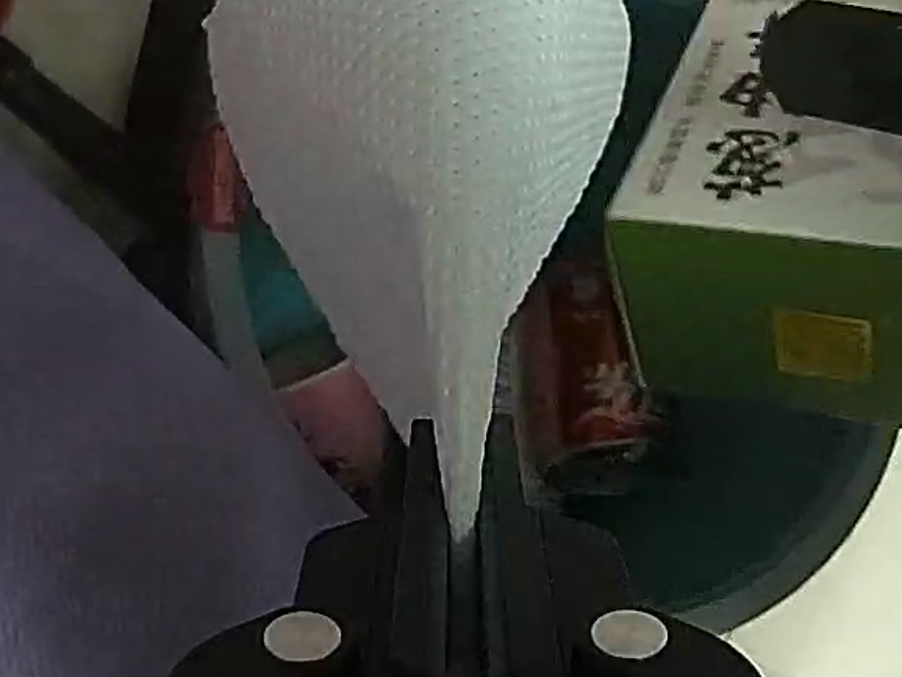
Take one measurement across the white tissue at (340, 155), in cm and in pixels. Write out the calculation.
Actual size ≈ 5.2 cm
Edge pixels: (219, 112), (558, 232)
Apparent size = √((558 − 219)² + (232 − 112)²) = 360 px
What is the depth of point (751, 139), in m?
0.194
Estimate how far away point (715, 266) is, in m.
0.186
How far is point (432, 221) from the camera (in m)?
0.122
